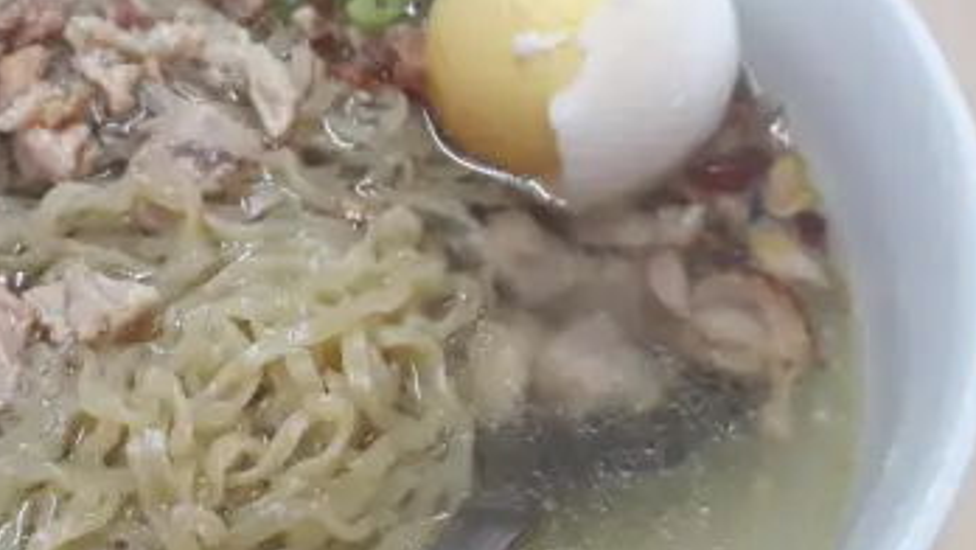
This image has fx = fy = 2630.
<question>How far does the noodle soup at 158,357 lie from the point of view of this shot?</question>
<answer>33.0 cm</answer>
